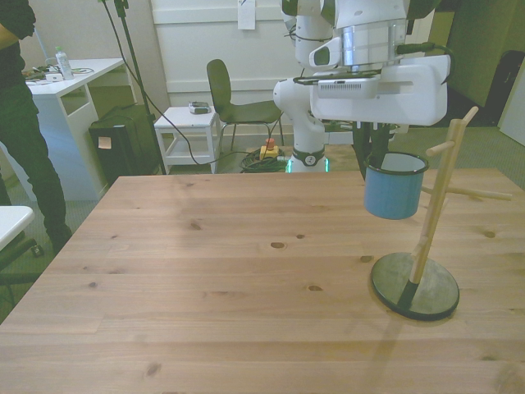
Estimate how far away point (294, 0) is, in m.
0.786
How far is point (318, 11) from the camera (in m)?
0.811
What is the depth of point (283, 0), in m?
0.797
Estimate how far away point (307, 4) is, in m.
0.794
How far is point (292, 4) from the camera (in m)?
0.796
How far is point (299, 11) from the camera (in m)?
0.815
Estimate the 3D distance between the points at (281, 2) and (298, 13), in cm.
5.1
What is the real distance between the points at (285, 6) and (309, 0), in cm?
6.1
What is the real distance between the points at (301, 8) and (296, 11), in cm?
1.7
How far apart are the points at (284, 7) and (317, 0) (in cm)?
8.5
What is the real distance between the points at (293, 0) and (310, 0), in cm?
4.2
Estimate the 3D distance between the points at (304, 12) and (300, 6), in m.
0.025
